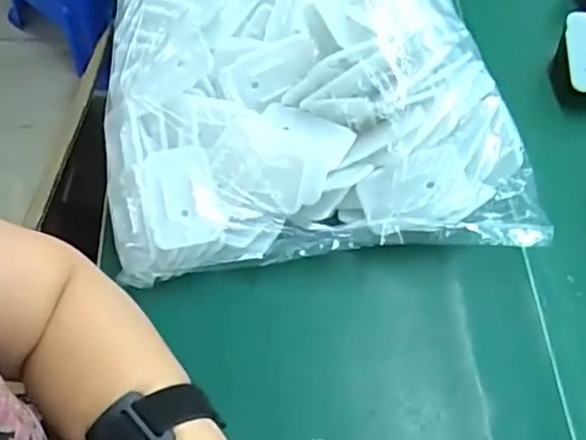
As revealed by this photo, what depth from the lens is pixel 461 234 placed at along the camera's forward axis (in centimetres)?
42.2

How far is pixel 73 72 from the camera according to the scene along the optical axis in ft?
4.576

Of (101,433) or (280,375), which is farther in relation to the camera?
(280,375)

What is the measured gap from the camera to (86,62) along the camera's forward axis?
1360 millimetres

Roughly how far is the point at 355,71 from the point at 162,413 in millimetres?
249

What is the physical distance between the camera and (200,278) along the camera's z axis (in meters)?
0.425

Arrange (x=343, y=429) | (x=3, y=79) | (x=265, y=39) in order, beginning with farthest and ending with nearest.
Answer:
1. (x=3, y=79)
2. (x=265, y=39)
3. (x=343, y=429)

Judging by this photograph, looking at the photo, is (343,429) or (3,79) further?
(3,79)

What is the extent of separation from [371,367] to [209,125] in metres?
0.191

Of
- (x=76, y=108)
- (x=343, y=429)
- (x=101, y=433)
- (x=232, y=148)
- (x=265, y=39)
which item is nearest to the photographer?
(x=101, y=433)

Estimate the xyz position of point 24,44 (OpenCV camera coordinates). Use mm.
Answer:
(-612, -395, 1487)

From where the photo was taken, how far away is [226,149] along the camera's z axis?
1.386 ft

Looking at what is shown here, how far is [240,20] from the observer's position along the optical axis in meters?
0.463

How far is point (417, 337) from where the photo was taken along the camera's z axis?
1.346ft

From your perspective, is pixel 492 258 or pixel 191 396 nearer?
pixel 191 396

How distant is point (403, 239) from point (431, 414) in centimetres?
11.5

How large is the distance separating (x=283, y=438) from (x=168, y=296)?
0.395ft

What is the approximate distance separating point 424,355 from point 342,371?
0.053 meters

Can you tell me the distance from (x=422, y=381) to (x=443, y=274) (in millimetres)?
73

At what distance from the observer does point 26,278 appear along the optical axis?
12.48 inches

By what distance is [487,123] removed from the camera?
43.1cm

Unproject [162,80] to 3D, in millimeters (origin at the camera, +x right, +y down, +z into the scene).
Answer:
(-86, -89, 429)

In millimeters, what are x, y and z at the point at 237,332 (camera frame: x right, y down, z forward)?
(-36, 73, 412)
